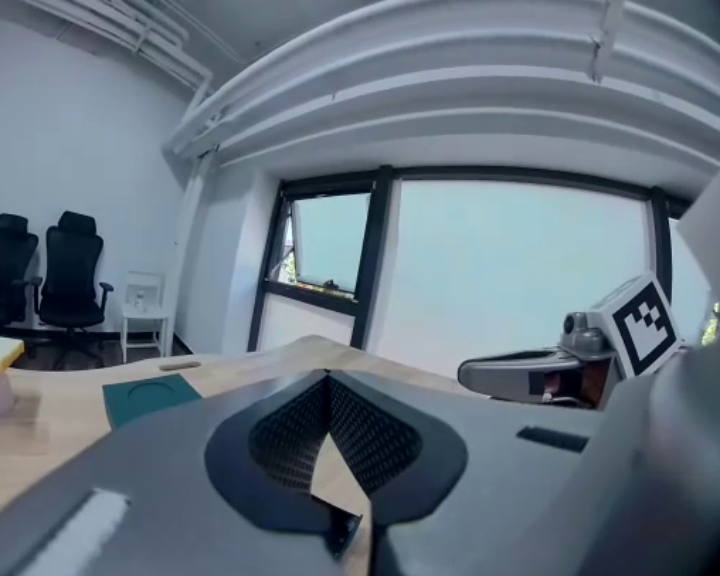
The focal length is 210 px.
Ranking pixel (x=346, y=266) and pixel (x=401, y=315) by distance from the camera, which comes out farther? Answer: Pixel (x=346, y=266).
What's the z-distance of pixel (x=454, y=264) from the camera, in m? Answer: 1.17 metres.
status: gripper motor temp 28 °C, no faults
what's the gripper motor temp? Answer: 28 °C
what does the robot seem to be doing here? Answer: Unclear, the gripper is over a table and looks empty
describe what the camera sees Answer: A wrist view over a wooden table with dark gripper jaws in front, a flat teal item on the left, another device with a black and white marker on the right, and chairs and windows behind.
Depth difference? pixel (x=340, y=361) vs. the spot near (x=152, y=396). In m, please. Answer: 0.59 metres.
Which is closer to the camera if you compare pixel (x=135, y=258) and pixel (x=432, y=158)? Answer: Pixel (x=432, y=158).
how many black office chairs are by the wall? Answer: Two
